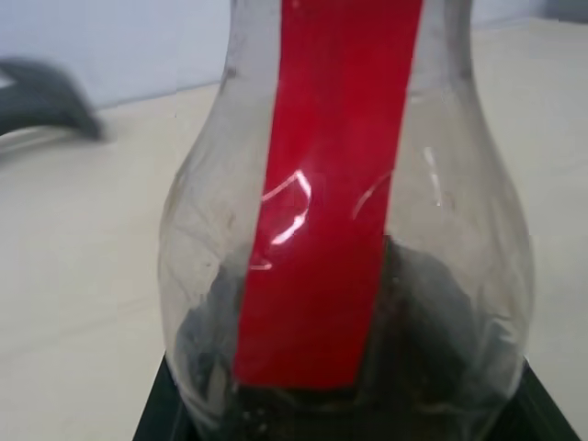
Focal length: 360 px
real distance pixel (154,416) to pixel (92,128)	42 centimeters.
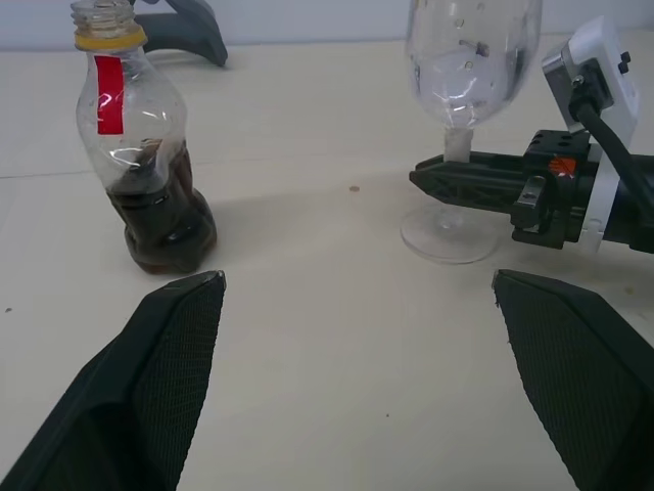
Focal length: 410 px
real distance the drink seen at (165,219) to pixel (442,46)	18 centimeters.
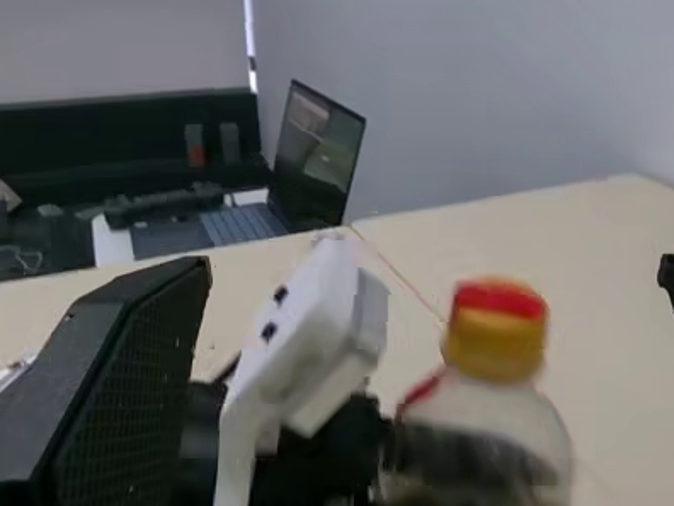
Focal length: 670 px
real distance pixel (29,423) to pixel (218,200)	102 centimeters.
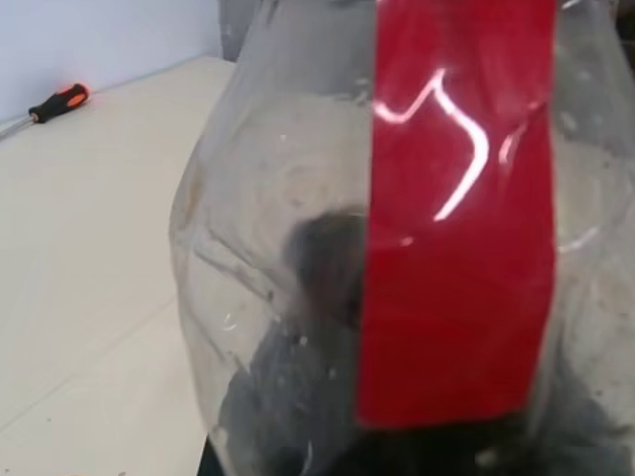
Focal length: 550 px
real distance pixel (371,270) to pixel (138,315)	34 centimeters.
